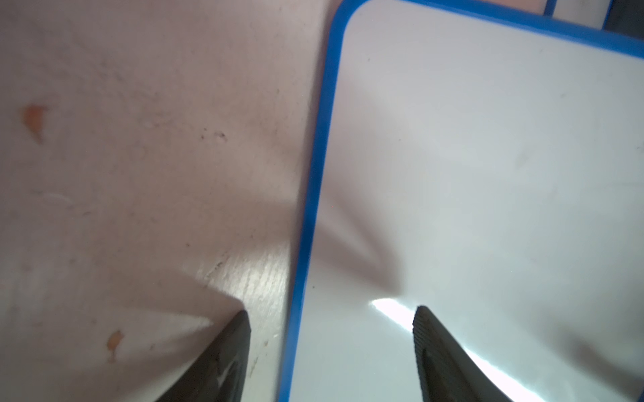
Q: What is the distance that the fingertips are from the whiteboard at 475,211?
A: 7.8 cm.
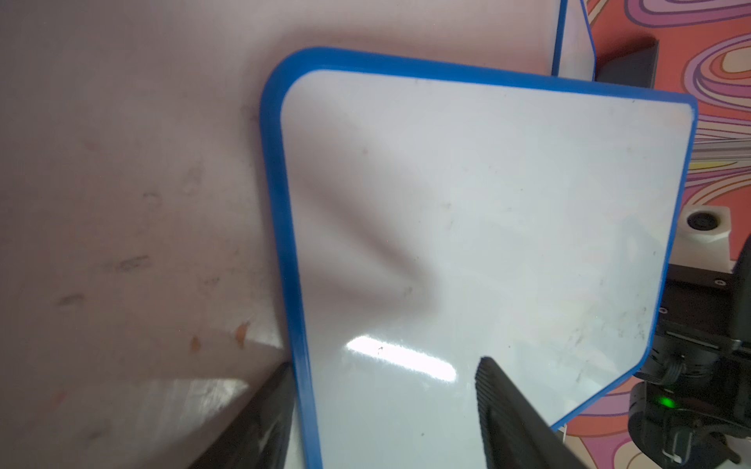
Q: What is the distance that the fingertips are from the whiteboard at 475,196?
A: 7.6 cm.
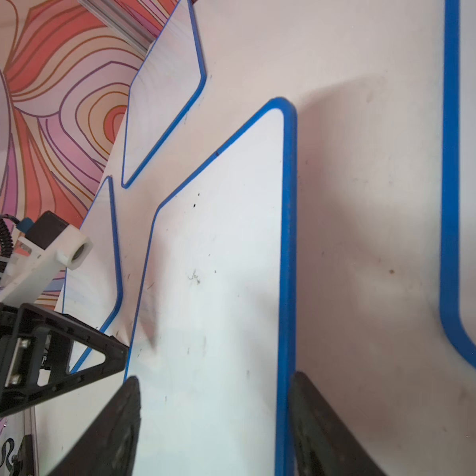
Q: What is the distance that the fingertips are from the whiteboard at 212,354?
A: 7.3 cm.
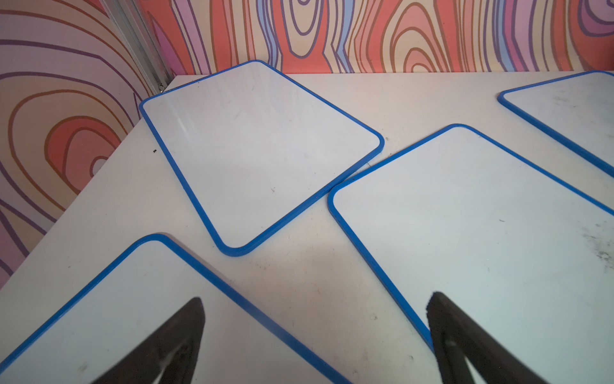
Q: What is the distance that the fingertips are from the blue-framed whiteboard at 154,277?
A: 14.4 cm.
